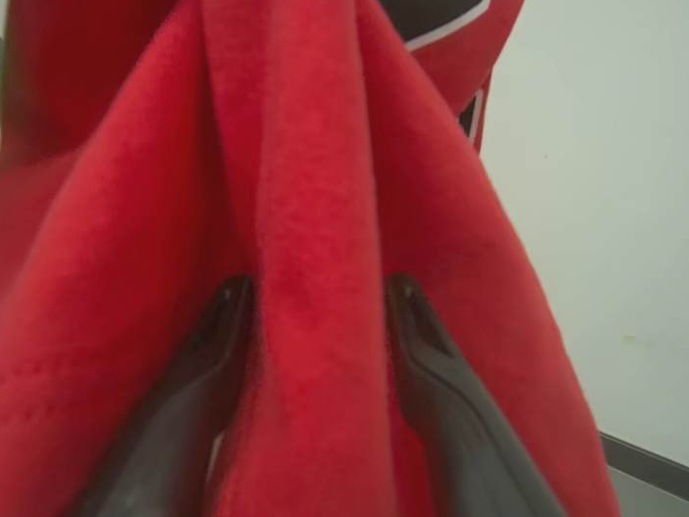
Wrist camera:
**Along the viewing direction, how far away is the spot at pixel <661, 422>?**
57cm

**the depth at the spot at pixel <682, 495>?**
57cm

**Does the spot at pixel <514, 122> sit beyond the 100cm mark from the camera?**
No

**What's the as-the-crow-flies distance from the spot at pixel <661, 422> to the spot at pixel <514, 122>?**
40cm

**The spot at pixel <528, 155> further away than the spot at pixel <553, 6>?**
Yes

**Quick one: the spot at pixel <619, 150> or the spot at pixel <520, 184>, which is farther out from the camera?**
The spot at pixel <520, 184>

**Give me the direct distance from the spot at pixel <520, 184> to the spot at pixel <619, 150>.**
12cm

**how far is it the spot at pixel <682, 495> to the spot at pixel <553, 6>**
59cm

